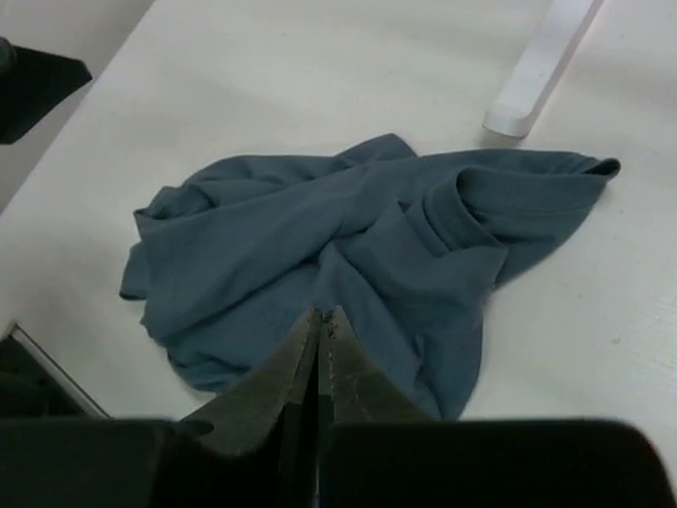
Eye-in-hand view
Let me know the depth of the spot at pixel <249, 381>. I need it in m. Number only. 0.096
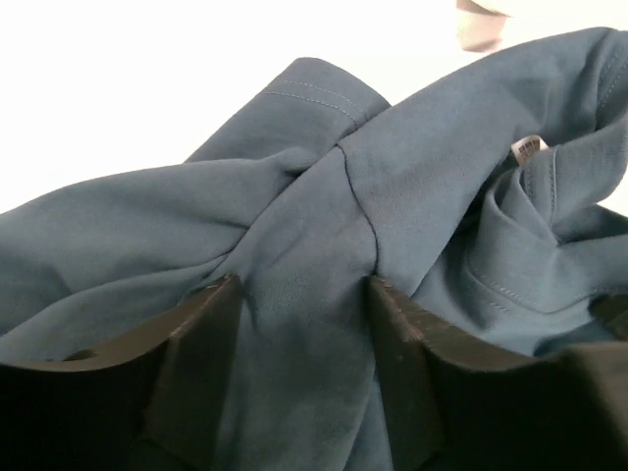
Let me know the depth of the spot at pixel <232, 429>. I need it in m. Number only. 0.132
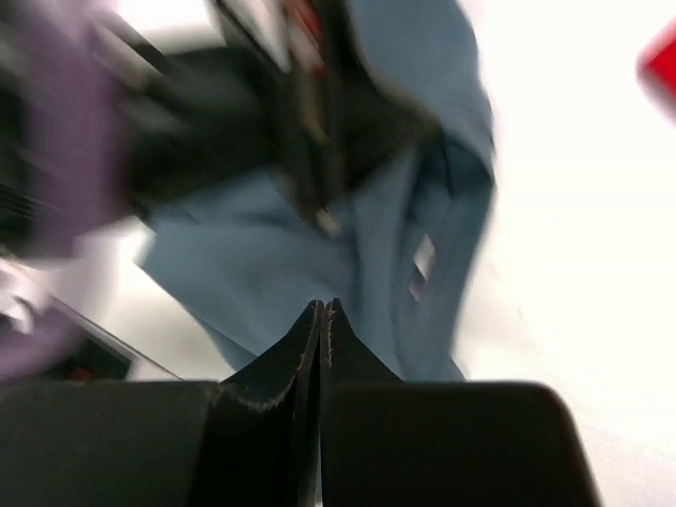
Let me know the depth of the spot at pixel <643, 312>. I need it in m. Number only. 0.233
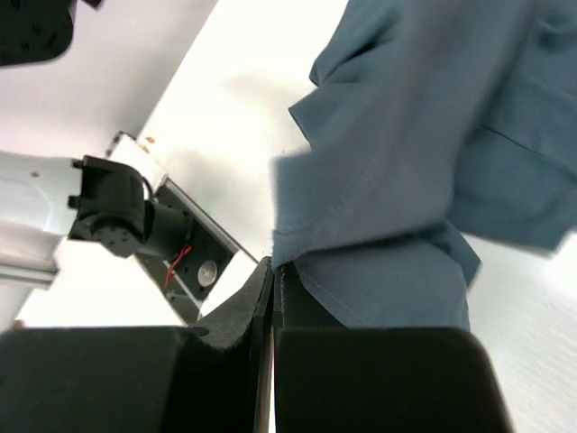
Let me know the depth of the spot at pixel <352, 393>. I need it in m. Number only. 0.030
